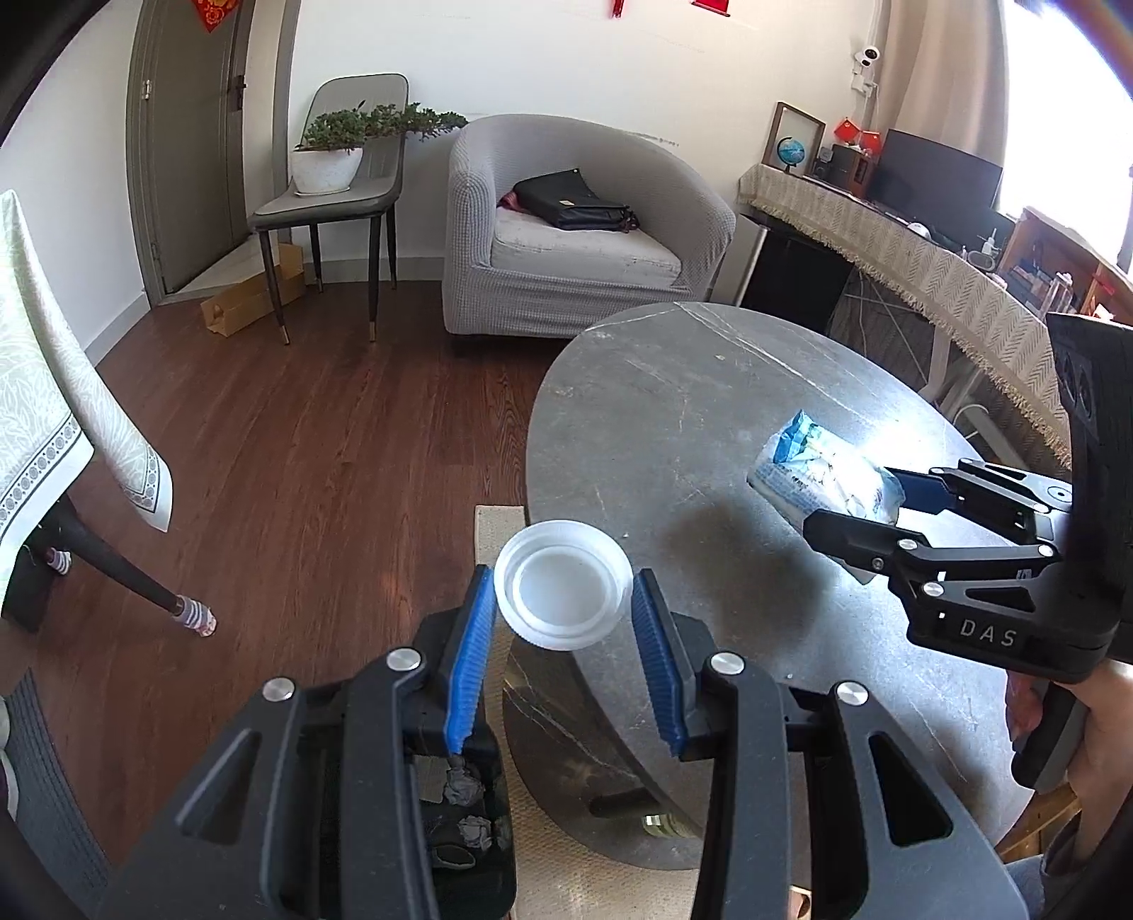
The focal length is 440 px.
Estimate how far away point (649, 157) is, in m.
1.052
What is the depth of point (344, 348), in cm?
111.9
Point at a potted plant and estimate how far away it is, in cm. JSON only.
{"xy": [328, 154], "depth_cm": 80.7}
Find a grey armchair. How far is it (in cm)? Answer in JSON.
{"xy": [517, 276], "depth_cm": 93.1}
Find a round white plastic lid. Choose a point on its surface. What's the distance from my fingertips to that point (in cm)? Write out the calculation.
Where the fingertips would meet: pixel (561, 582), depth: about 13.1 cm
Round white plastic lid: pixel (564, 579), depth: about 12.6 cm
Ahead = object depth - fingertip depth = 12.6 - 13.1 = -0.5 cm
Right of the fingertips: about 0.1 cm
Down from the fingertips: about -0.2 cm
Total distance = sqrt(ahead^2 + right^2 + down^2) = sqrt((-0.5)^2 + 0.1^2 + (-0.2)^2) = 0.5 cm
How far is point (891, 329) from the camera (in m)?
1.206
